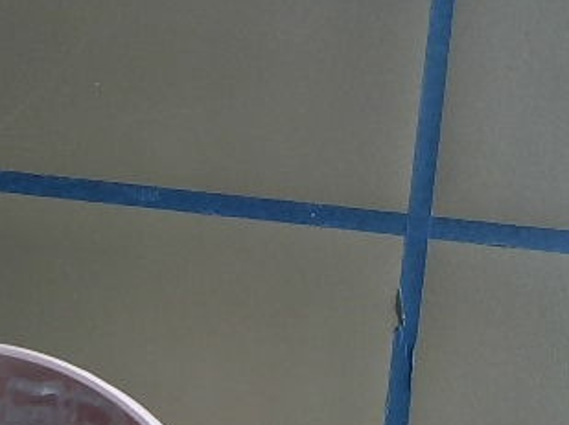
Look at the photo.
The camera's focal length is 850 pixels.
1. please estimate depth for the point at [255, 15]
around 39.2cm
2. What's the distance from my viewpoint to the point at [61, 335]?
around 38.3cm
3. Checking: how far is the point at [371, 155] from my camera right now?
around 38.1cm
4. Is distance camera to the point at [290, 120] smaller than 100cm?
yes
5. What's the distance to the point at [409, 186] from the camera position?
around 37.9cm
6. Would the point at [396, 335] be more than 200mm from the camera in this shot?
yes
